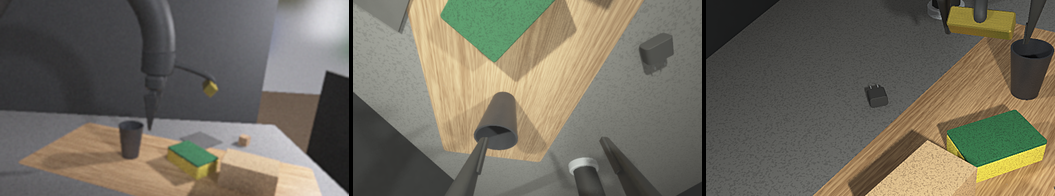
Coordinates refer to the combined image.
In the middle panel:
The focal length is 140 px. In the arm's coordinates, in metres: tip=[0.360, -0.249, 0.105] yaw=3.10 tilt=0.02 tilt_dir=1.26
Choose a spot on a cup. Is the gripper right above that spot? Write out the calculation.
Cup: pixel (499, 117)
Going straight down, the gripper lands at: (537, 72)
Error right in the image: about -0.056 m
Error up in the image: about -0.034 m
Image right, in the arm's axes = (cos(yaw), sin(yaw)) = (cos(3.10), sin(3.10)) = (-0.999, 0.042)
Image up, in the arm's axes = (-sin(yaw), cos(yaw)) = (-0.042, -0.999)
Move = error right * image right + error up * image up = -0.056 * (-0.999, 0.042) + (-0.034) * (-0.042, -0.999) = (0.057, 0.032) m
Target = tip + move = (0.360, -0.249) + (0.057, 0.032) = (0.417, -0.217) m
Distance to move = sqrt(0.057^2 + 0.032^2) = 0.065 m
Lined up (within 0.02 m)? 0.065 >= 0.02, so no
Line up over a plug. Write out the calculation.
Plug: pixel (657, 50)
Going straight down, the gripper lands at: (537, 72)
Error right in the image: about 0.161 m
Error up in the image: about 0.046 m
Image right, in the arm's axes = (cos(yaw), sin(yaw)) = (cos(3.10), sin(3.10)) = (-0.999, 0.042)
Image up, in the arm's axes = (-sin(yaw), cos(yaw)) = (-0.042, -0.999)
Move = error right * image right + error up * image up = 0.161 * (-0.999, 0.042) + 0.046 * (-0.042, -0.999) = (-0.163, -0.039) m
Target = tip + move = (0.360, -0.249) + (-0.163, -0.039) = (0.197, -0.288) m
Distance to move = sqrt((-0.163)^2 + (-0.039)^2) = 0.168 m
Lined up already (within 0.02 m)? 0.168 >= 0.02, so no
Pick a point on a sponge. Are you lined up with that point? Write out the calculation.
Sponge: pixel (493, 21)
Going straight down, the gripper lands at: (537, 72)
Error right in the image: about -0.053 m
Error up in the image: about 0.081 m
Image right, in the arm's axes = (cos(yaw), sin(yaw)) = (cos(3.10), sin(3.10)) = (-0.999, 0.042)
Image up, in the arm's axes = (-sin(yaw), cos(yaw)) = (-0.042, -0.999)
Move = error right * image right + error up * image up = -0.053 * (-0.999, 0.042) + 0.081 * (-0.042, -0.999) = (0.050, -0.083) m
Target = tip + move = (0.360, -0.249) + (0.050, -0.083) = (0.410, -0.332) m
Distance to move = sqrt(0.050^2 + (-0.083)^2) = 0.097 m
Lined up (within 0.02 m)? 0.097 >= 0.02, so no
